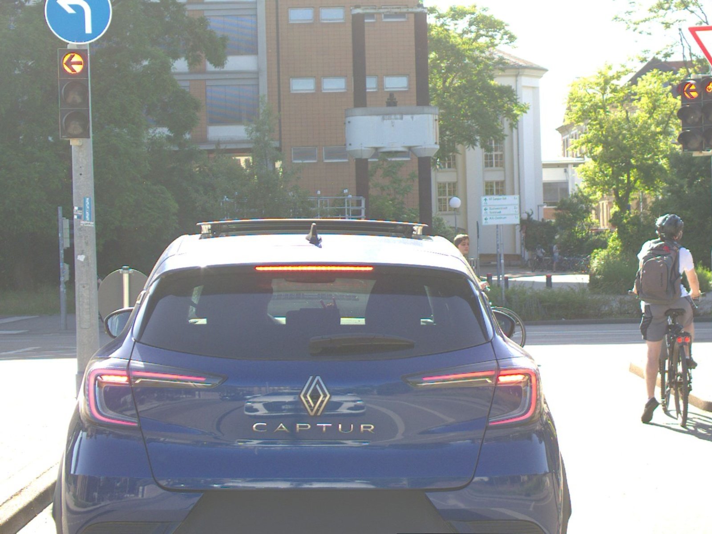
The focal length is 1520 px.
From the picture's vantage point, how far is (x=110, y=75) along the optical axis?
6257 centimetres

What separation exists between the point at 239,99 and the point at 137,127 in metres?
26.2

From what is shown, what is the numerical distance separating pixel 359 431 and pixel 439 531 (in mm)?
401

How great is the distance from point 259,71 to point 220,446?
7566 cm

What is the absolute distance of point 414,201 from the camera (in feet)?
211

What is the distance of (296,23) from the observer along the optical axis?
79.4m

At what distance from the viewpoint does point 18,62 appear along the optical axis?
50.3 metres

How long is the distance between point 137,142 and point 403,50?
2949cm

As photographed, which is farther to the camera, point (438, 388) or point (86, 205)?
point (86, 205)

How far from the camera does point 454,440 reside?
495 cm

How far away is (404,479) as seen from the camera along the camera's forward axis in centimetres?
487

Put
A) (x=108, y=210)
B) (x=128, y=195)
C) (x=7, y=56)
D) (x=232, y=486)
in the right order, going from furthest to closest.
(x=108, y=210) → (x=128, y=195) → (x=7, y=56) → (x=232, y=486)

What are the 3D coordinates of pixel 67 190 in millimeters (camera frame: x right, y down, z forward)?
(-10067, -2659, 53273)

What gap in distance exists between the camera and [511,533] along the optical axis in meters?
4.91

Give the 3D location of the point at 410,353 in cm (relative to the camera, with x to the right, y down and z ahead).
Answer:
(18, 28, 500)

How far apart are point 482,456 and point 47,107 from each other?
4995 cm

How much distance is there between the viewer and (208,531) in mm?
4826

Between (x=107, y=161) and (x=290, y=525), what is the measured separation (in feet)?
159

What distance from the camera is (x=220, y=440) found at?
16.0 feet

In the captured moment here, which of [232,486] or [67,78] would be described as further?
[67,78]

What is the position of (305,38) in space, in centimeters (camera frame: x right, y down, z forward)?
(-265, -1181, 7939)

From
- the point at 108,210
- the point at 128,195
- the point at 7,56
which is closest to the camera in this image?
the point at 7,56

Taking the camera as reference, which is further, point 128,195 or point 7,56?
point 128,195
